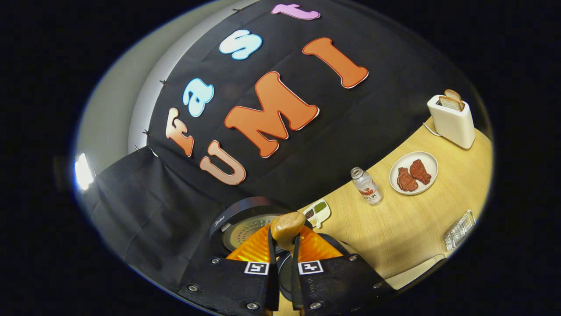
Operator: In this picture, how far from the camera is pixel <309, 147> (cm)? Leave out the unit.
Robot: 62
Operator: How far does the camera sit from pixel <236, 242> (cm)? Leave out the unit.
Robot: 25
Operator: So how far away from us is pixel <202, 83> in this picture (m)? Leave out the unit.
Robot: 0.53
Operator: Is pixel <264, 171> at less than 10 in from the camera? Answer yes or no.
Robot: no
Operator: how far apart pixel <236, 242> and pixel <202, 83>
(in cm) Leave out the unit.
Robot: 77
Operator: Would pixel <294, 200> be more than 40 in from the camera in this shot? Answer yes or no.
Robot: no
